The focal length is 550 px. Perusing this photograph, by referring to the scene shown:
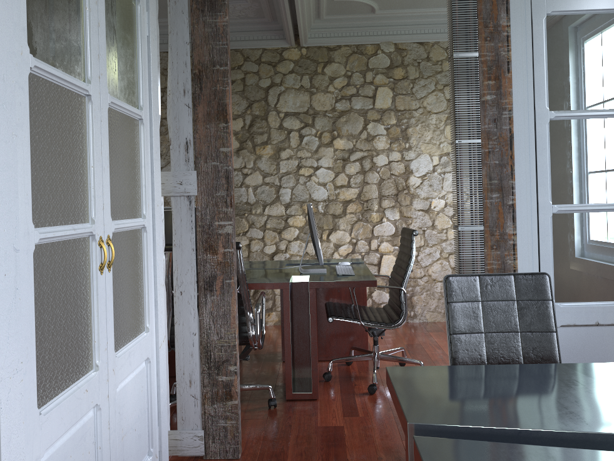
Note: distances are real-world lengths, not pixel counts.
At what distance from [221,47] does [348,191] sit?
9.98ft

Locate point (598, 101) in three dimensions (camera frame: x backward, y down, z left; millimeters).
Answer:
(-2529, -594, -1341)

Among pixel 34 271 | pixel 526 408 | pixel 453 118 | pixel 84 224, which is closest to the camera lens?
pixel 34 271

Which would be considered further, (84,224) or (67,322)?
(84,224)

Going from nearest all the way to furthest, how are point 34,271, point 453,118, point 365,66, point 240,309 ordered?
point 34,271 < point 453,118 < point 240,309 < point 365,66

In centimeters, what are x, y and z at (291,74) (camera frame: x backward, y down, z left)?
(-546, -156, 15)

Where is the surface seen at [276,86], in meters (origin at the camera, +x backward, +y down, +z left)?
(-5.47, -1.44, 0.31)

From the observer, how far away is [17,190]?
1.25m

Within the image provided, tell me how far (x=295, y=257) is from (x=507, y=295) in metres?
3.43

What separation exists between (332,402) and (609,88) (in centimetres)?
230

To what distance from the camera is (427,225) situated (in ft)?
18.1

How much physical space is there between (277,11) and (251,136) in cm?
122

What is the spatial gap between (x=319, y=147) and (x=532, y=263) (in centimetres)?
322

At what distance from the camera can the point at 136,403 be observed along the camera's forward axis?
211 cm

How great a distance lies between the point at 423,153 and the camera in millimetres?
5472

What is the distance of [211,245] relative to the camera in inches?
106

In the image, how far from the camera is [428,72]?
5.43 m

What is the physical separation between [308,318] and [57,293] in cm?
241

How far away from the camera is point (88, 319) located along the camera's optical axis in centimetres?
170

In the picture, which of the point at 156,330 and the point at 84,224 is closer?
the point at 84,224

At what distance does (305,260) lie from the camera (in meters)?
4.66

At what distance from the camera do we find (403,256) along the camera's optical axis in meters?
3.86

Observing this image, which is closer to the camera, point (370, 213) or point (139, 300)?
point (139, 300)
